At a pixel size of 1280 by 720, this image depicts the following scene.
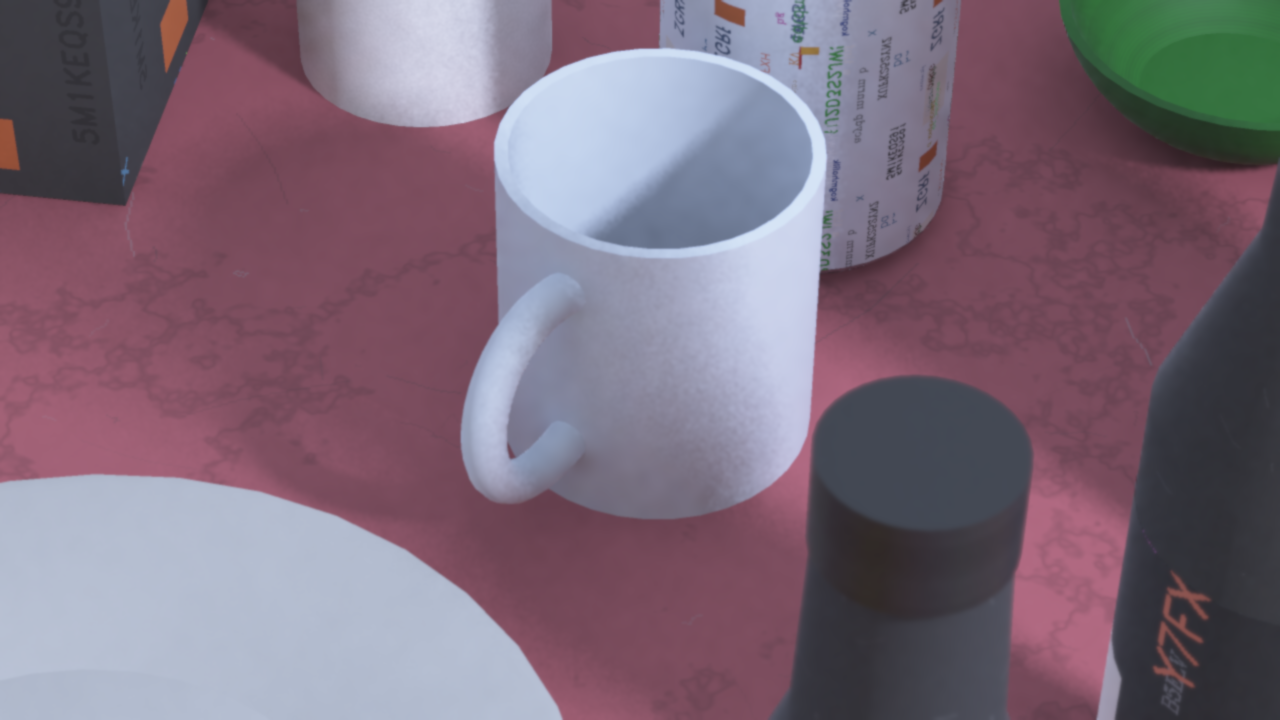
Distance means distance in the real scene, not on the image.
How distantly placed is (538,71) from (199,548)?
20.2 centimetres

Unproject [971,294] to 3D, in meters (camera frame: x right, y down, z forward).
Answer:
(0.083, -0.016, 0.804)

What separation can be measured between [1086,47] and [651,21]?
127 millimetres

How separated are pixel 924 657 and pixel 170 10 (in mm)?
462

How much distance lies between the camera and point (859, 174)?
30.87 inches

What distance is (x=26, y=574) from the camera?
714 millimetres

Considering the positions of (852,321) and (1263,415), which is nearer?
(1263,415)

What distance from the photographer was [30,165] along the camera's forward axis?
2.691 ft

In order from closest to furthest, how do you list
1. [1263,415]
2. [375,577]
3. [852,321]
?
[1263,415] → [375,577] → [852,321]

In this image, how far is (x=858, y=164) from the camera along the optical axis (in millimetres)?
782

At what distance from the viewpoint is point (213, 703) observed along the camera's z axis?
2.287 ft

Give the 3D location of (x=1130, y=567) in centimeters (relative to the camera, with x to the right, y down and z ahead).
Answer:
(9.1, 3.9, 59.4)

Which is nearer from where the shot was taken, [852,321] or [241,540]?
[241,540]

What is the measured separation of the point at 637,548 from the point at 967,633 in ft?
0.99

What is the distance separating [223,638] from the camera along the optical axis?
0.70 meters

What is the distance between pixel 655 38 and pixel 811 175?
17.9 cm

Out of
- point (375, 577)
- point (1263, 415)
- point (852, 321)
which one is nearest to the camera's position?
point (1263, 415)

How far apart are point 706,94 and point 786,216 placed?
58mm

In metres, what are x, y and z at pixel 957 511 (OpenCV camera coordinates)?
(0.042, 0.020, 0.424)

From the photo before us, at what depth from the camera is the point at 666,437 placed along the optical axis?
727 mm

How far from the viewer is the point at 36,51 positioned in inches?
31.27

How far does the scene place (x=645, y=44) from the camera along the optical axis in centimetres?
87.9
